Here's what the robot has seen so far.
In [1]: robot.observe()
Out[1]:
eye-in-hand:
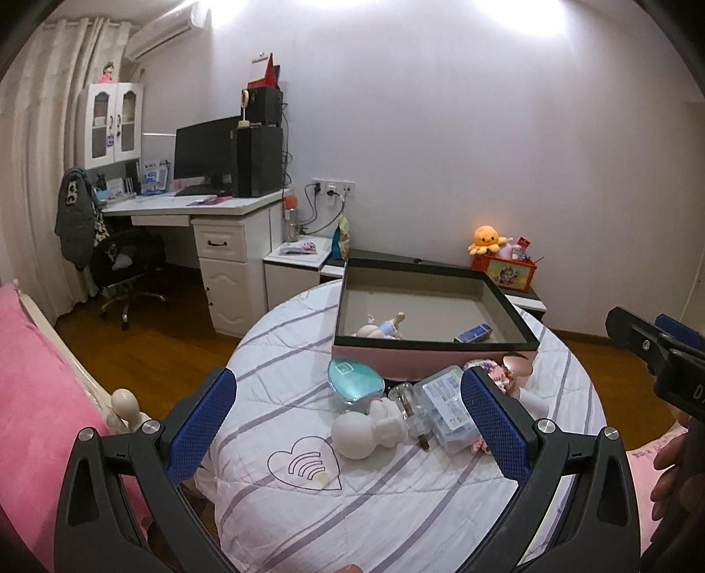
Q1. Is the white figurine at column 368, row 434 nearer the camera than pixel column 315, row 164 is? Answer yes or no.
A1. yes

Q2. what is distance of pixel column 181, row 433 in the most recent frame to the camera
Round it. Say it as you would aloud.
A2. six centimetres

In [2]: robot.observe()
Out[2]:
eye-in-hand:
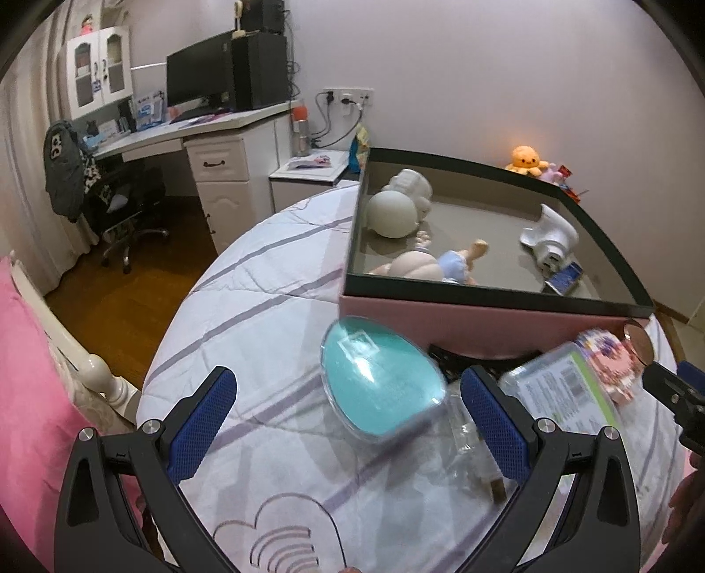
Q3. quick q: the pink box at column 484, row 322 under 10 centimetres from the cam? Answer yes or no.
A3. no

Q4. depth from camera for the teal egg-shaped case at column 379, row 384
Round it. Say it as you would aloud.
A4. twelve centimetres

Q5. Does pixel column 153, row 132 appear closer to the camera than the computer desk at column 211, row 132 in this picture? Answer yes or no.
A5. no

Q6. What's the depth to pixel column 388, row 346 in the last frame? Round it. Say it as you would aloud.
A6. thirteen centimetres

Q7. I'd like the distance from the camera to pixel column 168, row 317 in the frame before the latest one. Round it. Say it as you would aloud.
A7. one hundred forty-eight centimetres

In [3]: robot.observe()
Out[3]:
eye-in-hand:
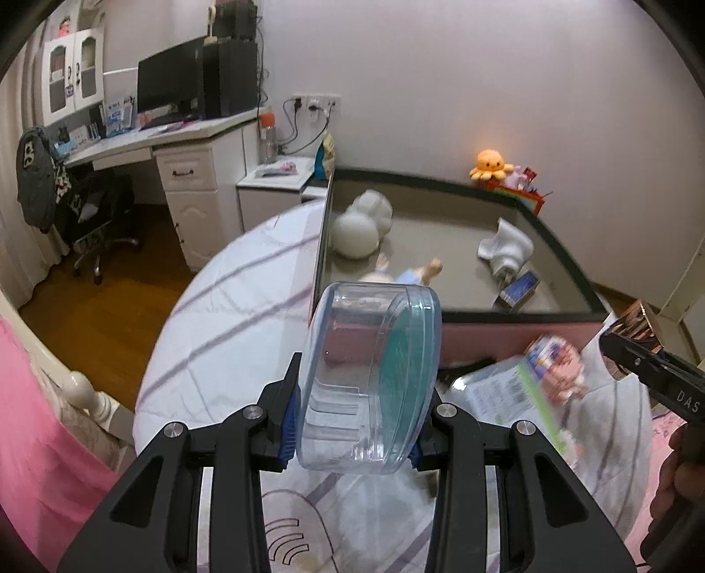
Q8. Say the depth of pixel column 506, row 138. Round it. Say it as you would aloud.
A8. one hundred one centimetres

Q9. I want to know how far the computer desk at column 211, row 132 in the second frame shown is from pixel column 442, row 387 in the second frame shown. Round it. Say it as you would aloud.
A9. one hundred ten centimetres

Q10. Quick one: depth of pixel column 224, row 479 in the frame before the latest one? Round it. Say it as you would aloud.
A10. ten centimetres

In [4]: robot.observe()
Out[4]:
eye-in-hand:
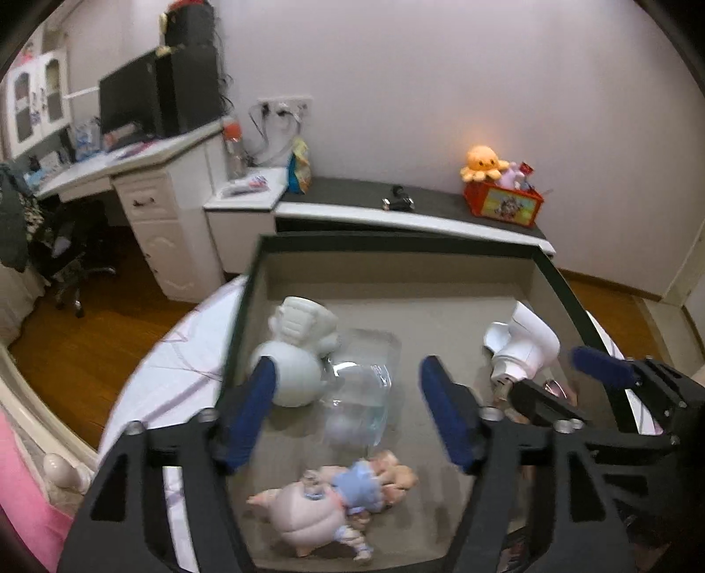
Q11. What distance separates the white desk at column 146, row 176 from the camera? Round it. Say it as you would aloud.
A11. sixty-seven centimetres

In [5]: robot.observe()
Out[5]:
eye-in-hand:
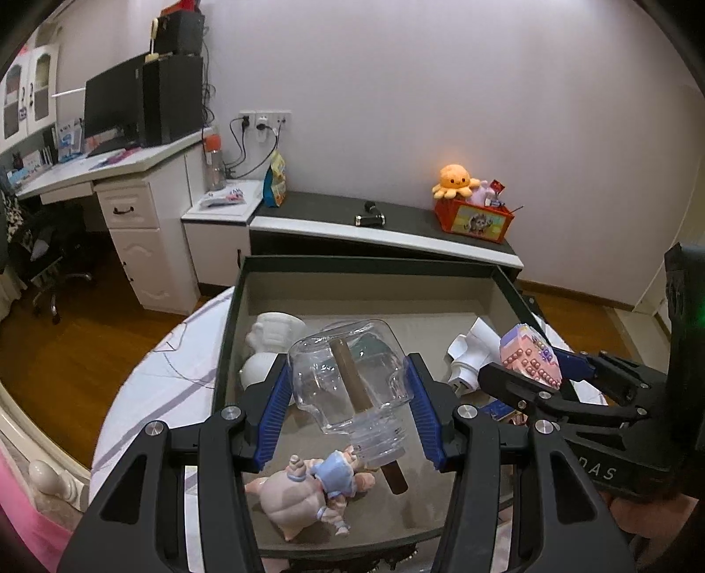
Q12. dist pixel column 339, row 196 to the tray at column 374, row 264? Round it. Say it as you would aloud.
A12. one hundred four centimetres

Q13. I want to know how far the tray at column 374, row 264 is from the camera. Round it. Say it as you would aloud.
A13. twenty-six centimetres

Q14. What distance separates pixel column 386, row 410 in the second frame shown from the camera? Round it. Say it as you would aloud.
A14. eleven centimetres

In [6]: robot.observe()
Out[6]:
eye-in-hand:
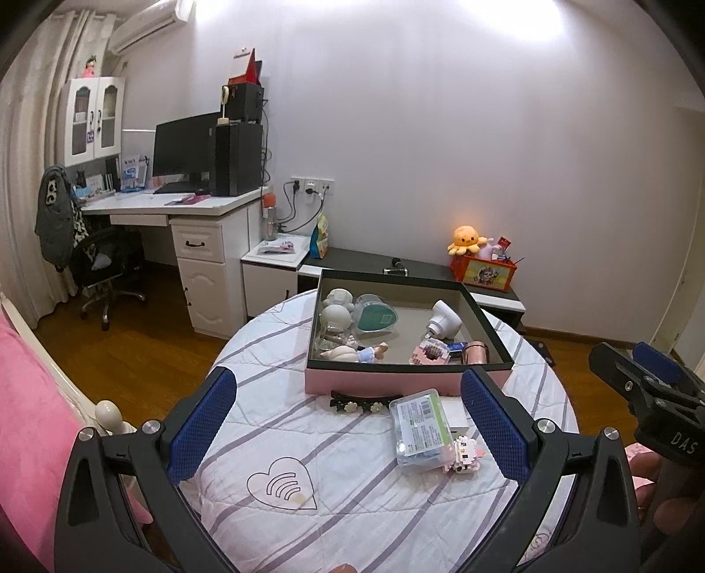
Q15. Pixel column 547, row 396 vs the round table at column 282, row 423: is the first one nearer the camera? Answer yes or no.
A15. no

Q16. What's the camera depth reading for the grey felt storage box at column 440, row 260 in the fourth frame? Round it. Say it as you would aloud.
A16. twenty-four centimetres

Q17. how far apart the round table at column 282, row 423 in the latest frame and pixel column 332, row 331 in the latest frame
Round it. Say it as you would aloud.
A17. seventeen centimetres

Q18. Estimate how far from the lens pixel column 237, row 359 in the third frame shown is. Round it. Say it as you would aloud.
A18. eighteen centimetres

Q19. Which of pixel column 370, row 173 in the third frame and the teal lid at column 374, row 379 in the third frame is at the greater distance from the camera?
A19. pixel column 370, row 173 in the third frame

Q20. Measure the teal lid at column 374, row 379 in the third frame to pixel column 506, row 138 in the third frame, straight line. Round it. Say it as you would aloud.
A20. one hundred forty-five centimetres

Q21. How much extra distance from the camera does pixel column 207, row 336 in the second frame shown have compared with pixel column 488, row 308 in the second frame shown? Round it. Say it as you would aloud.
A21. three centimetres

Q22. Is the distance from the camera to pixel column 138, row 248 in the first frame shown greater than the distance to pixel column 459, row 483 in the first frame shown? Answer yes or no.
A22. yes

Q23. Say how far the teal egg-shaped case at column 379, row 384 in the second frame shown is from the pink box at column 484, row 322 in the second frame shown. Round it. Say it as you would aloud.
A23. seven centimetres

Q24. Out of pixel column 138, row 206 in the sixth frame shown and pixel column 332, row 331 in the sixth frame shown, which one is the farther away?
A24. pixel column 138, row 206 in the sixth frame shown

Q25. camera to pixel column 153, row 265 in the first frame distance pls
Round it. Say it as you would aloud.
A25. one hundred forty-four centimetres

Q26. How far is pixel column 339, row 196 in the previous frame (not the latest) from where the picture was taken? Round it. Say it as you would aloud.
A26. one hundred twenty-one centimetres

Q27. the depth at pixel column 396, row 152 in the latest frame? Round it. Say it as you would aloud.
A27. one hundred twenty-six centimetres

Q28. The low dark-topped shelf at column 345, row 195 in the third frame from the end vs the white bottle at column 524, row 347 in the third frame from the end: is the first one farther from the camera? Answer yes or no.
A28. yes

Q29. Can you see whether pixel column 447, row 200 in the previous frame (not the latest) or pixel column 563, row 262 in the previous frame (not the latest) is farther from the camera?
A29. pixel column 563, row 262 in the previous frame (not the latest)

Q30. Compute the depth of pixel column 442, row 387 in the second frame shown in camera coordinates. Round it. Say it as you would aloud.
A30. eleven centimetres

